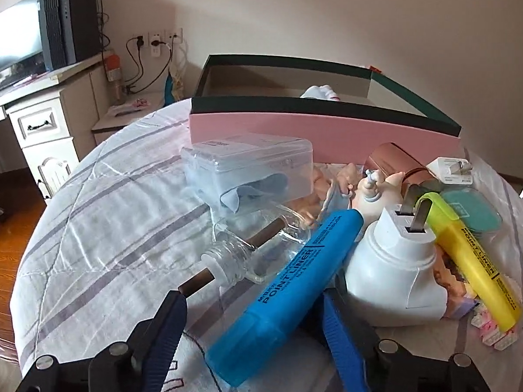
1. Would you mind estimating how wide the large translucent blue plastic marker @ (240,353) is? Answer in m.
Something like 0.019 metres.
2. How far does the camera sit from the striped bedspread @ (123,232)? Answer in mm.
Close to 160 millimetres.
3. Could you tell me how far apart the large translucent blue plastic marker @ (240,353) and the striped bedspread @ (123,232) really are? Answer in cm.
The distance is about 11.1 centimetres.
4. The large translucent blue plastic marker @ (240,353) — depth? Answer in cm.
Somewhere near 9.4 centimetres.
